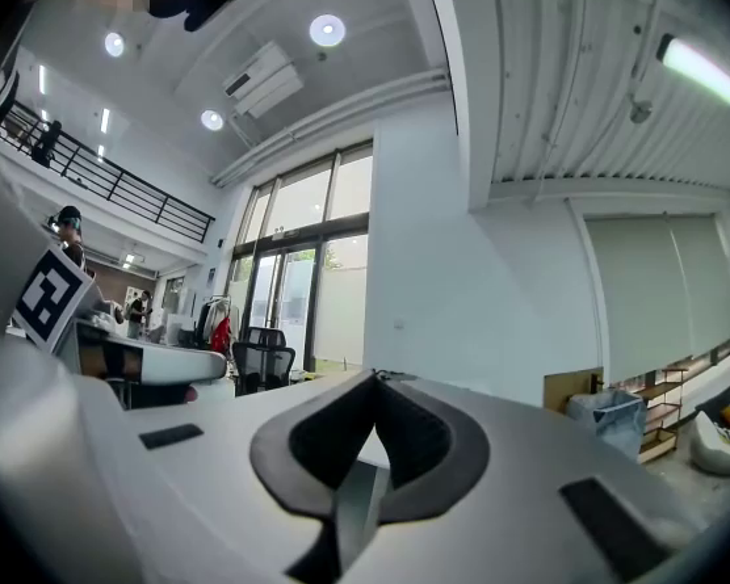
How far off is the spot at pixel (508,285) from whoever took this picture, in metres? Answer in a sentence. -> The depth of the spot at pixel (508,285) is 1.569 m.
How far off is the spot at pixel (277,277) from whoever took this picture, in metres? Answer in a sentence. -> The depth of the spot at pixel (277,277) is 3.326 m.
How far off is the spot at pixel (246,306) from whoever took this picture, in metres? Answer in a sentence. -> The depth of the spot at pixel (246,306) is 3.539 m.
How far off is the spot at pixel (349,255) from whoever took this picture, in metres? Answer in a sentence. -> The depth of the spot at pixel (349,255) is 2.796 m.
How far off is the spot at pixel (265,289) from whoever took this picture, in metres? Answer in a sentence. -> The depth of the spot at pixel (265,289) is 3.477 m.
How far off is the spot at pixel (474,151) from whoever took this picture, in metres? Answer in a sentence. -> The depth of the spot at pixel (474,151) is 1.110 m.
